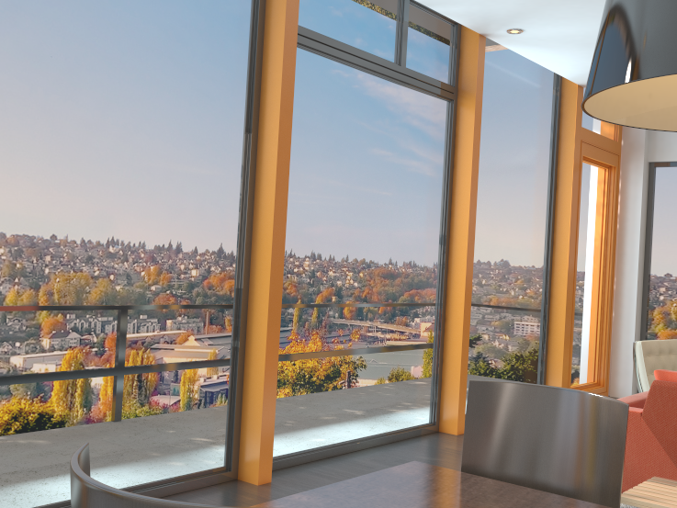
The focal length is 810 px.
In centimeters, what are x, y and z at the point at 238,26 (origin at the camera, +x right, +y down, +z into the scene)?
(-57, -130, 464)

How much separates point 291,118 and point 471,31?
2.36 m

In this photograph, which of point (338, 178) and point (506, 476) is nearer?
point (506, 476)

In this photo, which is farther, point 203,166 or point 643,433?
point 203,166

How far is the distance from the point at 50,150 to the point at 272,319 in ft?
5.19

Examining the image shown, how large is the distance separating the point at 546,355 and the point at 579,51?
2922 millimetres

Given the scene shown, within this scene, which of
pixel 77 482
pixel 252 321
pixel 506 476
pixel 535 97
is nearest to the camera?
pixel 77 482

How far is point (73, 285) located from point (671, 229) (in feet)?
22.7

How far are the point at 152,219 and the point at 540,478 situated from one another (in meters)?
2.55

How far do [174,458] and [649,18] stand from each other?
3720 mm

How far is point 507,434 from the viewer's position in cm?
242

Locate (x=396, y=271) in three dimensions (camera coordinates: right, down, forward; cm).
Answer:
(42, 13, 597)

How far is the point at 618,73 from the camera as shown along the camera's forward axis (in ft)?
4.27

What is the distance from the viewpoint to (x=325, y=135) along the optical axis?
5.28m

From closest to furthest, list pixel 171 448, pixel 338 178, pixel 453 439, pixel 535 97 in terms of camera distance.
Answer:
pixel 171 448, pixel 338 178, pixel 453 439, pixel 535 97

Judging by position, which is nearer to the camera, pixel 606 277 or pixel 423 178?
pixel 423 178

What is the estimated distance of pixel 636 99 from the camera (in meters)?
1.63

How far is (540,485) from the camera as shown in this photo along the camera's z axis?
7.75 feet

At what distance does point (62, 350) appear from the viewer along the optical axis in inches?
151

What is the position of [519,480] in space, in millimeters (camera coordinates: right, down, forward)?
(529, 663, 2391)

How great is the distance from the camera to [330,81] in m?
5.30

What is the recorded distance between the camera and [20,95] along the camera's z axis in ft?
11.9

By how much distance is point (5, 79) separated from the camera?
356cm
